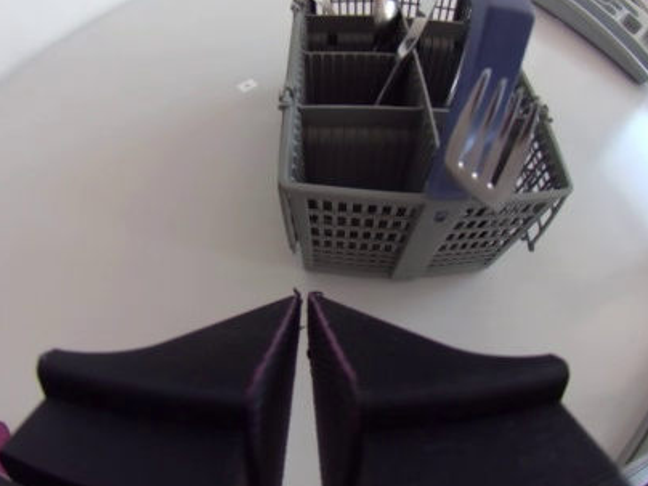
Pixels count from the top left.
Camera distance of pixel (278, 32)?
15.3in from the camera.
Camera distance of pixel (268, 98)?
13.4in from the camera.
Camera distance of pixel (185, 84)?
14.0in from the camera.
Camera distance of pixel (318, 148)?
9.2in from the camera.
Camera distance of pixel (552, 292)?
9.9in from the camera.
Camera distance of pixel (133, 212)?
11.3in from the camera.
